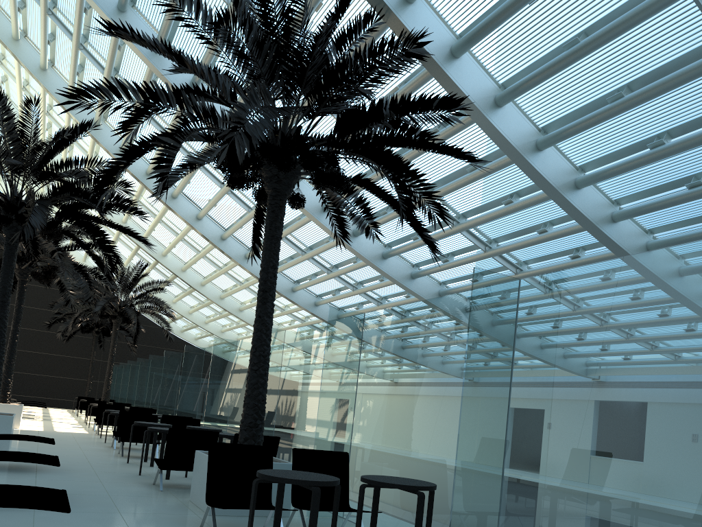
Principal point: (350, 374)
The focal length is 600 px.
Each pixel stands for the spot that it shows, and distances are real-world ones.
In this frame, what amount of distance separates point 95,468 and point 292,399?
347cm

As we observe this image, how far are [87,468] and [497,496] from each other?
7.24 meters

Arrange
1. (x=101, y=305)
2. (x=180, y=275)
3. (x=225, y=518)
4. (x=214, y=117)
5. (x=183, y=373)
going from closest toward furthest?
(x=225, y=518)
(x=214, y=117)
(x=183, y=373)
(x=101, y=305)
(x=180, y=275)

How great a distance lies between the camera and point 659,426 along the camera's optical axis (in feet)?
12.8

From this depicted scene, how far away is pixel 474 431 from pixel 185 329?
3244 centimetres

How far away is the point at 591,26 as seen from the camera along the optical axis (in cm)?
750

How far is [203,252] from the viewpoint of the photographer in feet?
70.2

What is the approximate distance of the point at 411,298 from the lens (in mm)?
16901

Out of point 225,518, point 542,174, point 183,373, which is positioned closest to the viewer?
point 225,518

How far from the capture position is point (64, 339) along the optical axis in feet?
112

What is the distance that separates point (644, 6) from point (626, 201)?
381 centimetres

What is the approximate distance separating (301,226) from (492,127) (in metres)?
7.52

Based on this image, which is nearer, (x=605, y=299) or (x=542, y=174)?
(x=605, y=299)

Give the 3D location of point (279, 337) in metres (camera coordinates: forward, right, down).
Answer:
(10.24, -1.23, -0.63)

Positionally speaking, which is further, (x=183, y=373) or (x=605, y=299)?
(x=183, y=373)

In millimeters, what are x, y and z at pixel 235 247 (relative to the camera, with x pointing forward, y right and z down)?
(19461, -3761, -4146)

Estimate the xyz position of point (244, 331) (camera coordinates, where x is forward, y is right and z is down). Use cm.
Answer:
(3124, -557, -225)

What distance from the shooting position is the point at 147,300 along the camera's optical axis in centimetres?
2532

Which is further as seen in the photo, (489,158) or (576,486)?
(489,158)

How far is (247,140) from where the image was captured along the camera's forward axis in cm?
592

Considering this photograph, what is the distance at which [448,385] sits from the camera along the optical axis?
598cm

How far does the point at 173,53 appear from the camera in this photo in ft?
22.8

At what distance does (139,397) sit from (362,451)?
683 inches
